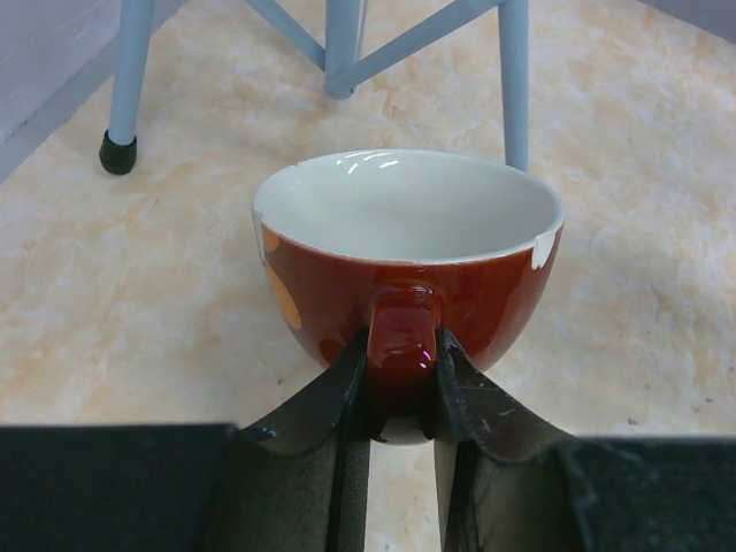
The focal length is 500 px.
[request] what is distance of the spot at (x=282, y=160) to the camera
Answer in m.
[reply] ~0.333m
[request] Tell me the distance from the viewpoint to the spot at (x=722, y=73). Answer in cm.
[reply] ~41.0cm
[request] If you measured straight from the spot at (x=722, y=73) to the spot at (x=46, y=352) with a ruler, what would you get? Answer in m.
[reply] ~0.545m
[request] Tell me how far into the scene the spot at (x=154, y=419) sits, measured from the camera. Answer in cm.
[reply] ~26.4cm
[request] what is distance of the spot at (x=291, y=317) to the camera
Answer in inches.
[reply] ~6.5in
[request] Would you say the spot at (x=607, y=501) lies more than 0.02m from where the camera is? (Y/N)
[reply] Y
